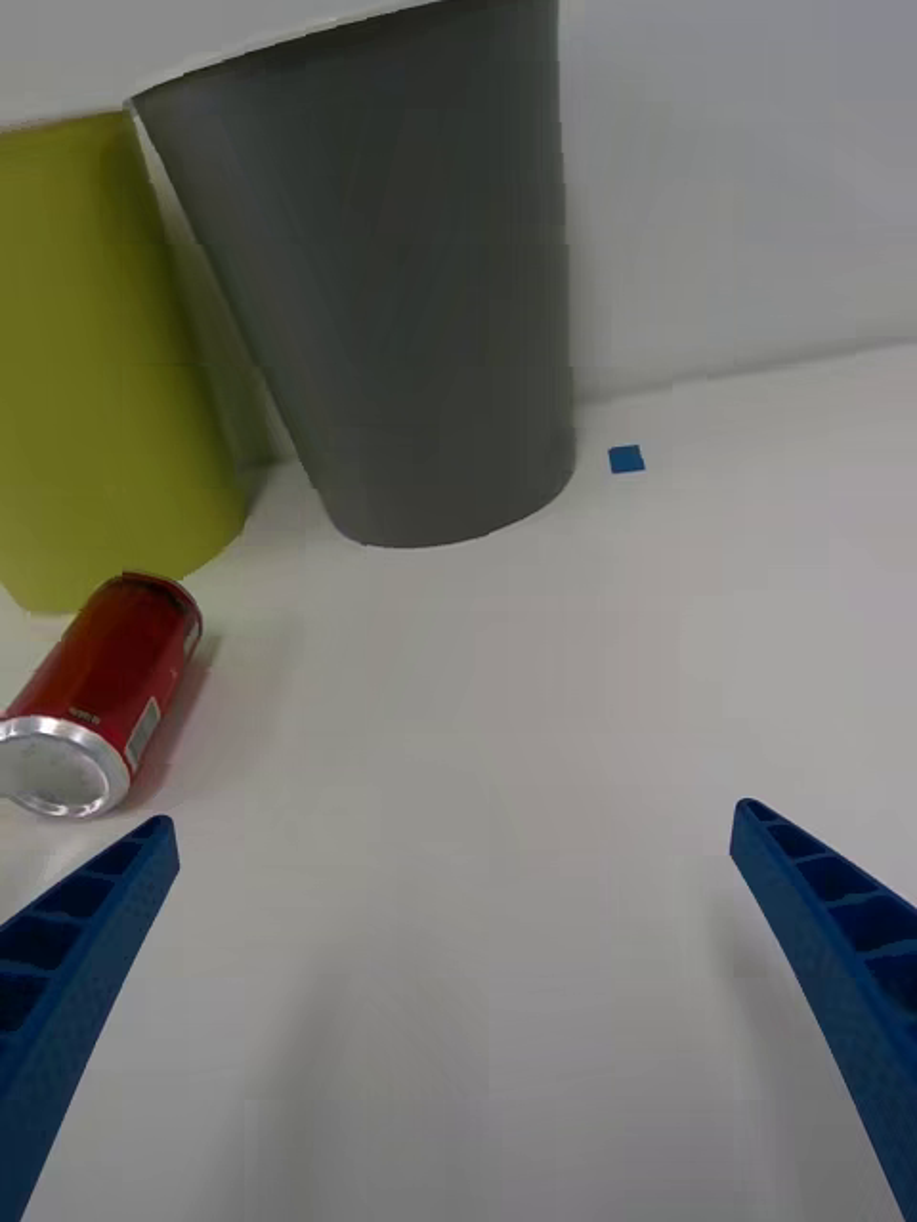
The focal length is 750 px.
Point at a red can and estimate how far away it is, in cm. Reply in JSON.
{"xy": [98, 697], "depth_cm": 28.0}
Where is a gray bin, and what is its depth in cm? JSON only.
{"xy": [402, 289], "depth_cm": 32.5}
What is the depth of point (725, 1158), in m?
0.161
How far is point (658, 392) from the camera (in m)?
0.528
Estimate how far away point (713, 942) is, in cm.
20.0
